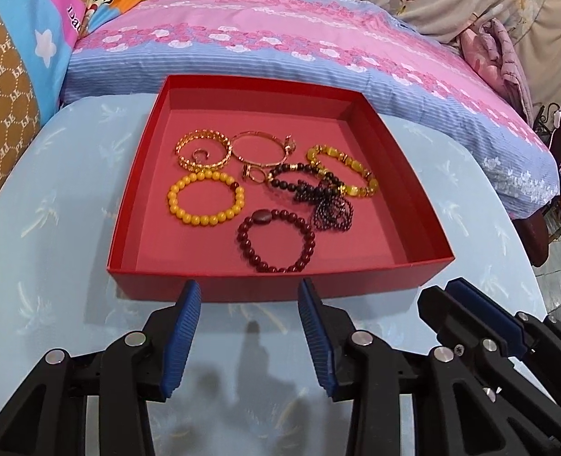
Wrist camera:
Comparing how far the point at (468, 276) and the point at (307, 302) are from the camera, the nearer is the point at (307, 302).
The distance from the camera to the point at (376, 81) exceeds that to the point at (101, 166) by 6.4 inches.
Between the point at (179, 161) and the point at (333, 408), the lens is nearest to the point at (333, 408).
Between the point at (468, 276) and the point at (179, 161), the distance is 12.5 inches.
